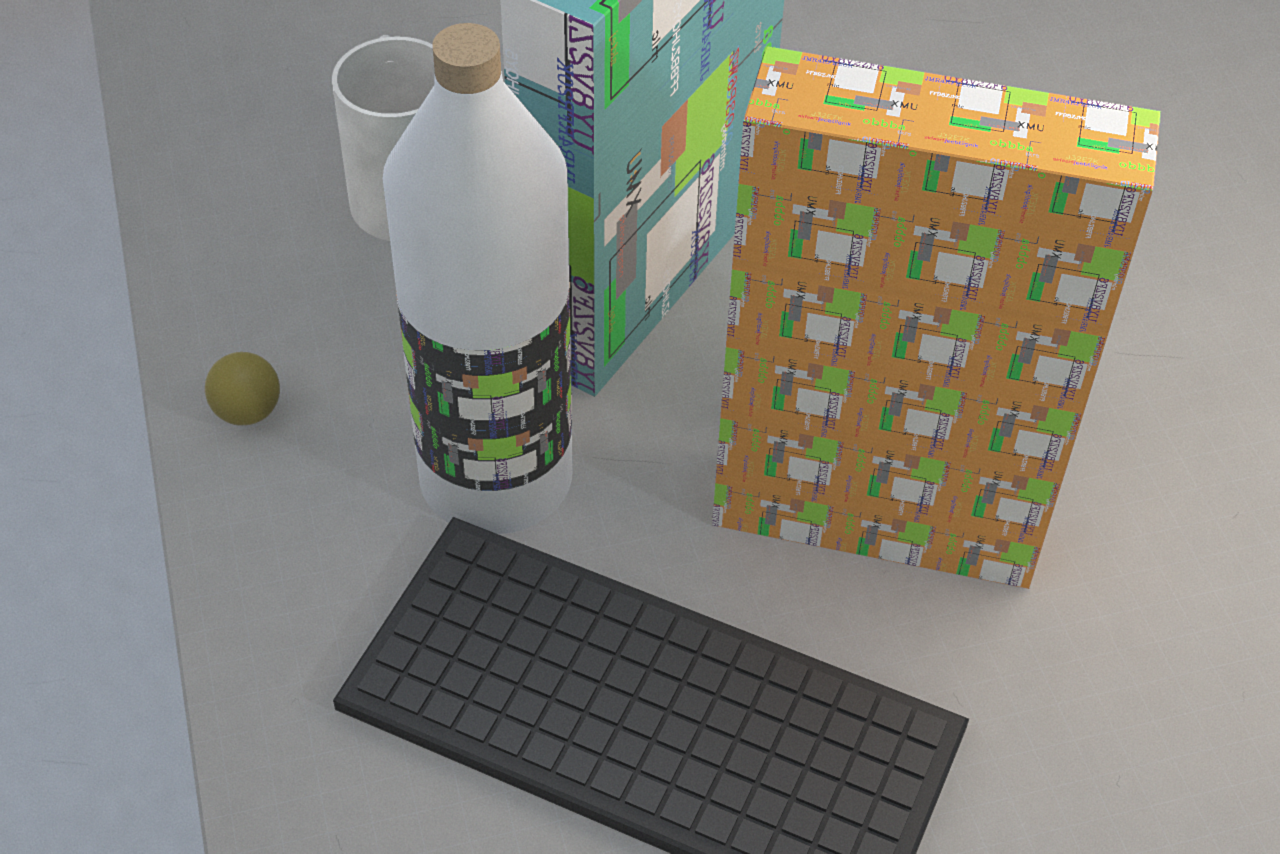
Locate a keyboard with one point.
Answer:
(646, 710)

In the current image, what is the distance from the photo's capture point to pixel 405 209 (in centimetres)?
88.4

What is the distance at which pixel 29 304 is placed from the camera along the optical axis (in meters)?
2.339

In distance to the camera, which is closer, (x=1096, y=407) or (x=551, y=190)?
(x=551, y=190)

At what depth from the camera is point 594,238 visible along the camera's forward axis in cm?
101.9

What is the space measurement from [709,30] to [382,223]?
0.270 meters

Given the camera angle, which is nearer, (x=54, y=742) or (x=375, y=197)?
(x=375, y=197)

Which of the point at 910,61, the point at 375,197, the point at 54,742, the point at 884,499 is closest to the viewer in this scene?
the point at 884,499

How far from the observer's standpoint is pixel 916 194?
2.756ft

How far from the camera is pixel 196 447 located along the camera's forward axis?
1094 mm

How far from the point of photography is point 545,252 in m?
0.908

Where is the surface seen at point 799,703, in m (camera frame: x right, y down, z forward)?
(0.082, 0.142, 0.973)

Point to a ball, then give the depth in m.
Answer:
(242, 388), 1.073 m

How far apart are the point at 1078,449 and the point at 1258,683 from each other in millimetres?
174

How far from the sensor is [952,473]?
980mm

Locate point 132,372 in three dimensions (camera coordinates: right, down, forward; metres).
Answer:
(-0.609, -0.065, 2.272)

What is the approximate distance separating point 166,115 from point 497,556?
44.3 centimetres

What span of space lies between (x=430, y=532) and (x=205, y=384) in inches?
6.24

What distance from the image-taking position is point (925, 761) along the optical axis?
0.953 m
